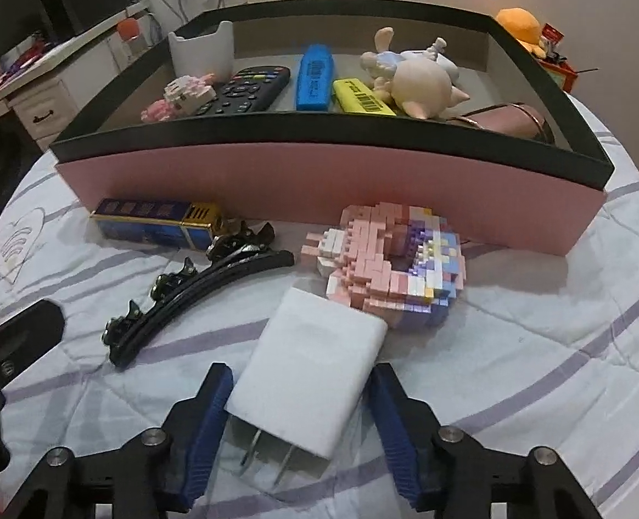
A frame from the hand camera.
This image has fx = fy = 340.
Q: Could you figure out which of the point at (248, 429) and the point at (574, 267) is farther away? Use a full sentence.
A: Of the point at (248, 429) and the point at (574, 267), the one farther from the camera is the point at (574, 267).
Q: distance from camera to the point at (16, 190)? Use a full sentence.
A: The distance between the lens and the point at (16, 190) is 217 millimetres.
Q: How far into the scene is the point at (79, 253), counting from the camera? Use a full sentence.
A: Measured from the camera, the point at (79, 253) is 161 millimetres away.
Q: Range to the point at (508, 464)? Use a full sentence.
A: Relative to the camera, the point at (508, 464) sits at a depth of 65 millimetres.
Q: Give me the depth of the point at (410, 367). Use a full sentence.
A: The distance between the lens and the point at (410, 367) is 117 millimetres.
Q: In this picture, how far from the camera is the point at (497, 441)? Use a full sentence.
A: In camera coordinates, the point at (497, 441) has a depth of 97 millimetres.
